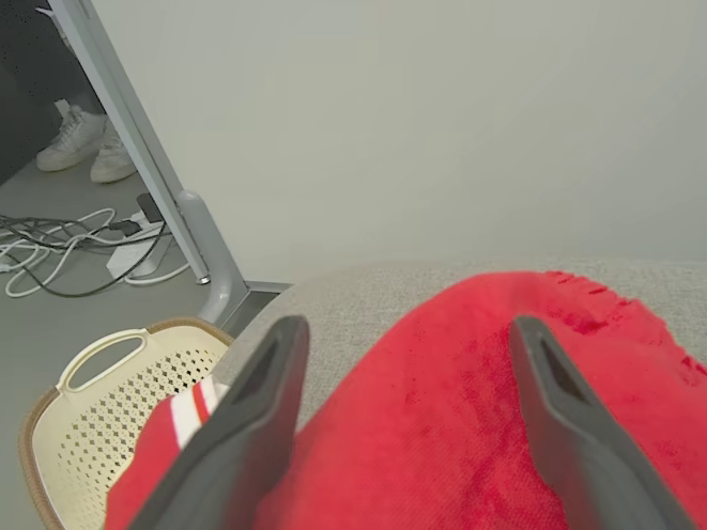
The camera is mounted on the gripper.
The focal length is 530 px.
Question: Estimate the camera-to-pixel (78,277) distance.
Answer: Approximately 115.3 cm

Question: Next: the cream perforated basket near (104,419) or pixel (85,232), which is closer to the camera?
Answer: The cream perforated basket near (104,419)

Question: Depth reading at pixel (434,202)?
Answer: Approximately 61.5 cm

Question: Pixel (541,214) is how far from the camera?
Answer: Approximately 56.8 cm

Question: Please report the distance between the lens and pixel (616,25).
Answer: Approximately 42.9 cm

